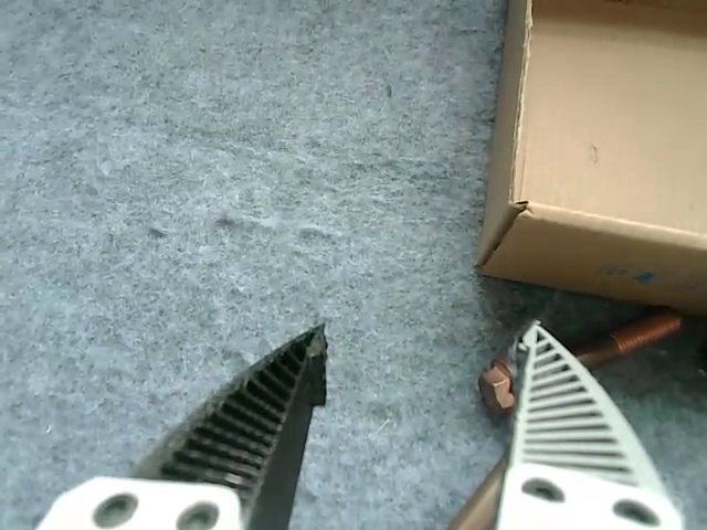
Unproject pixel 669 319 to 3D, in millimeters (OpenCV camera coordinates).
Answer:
(109, 19, 172)

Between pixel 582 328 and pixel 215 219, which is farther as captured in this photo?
pixel 215 219

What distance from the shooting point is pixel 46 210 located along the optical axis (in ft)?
0.692

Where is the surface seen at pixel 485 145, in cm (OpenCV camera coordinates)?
(5.5, -5.0, 20.9)

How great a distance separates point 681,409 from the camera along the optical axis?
0.551 feet

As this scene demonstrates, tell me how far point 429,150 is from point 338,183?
0.041m

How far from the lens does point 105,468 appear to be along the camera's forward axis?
17.2cm

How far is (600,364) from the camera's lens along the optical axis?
0.172 meters

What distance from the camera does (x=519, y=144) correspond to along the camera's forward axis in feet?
0.482

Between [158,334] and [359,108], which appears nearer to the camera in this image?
[158,334]

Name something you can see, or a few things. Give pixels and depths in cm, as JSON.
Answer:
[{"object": "copper bolt", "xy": [595, 351], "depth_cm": 16.9}]

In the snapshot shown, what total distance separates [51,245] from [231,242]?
0.245 ft

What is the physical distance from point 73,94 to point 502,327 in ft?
0.711

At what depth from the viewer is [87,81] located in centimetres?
23.5

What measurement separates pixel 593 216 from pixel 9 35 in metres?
0.283

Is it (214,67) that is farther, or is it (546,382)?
(214,67)

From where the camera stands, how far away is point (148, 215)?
0.207 meters

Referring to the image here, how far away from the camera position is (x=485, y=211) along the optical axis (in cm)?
19.3
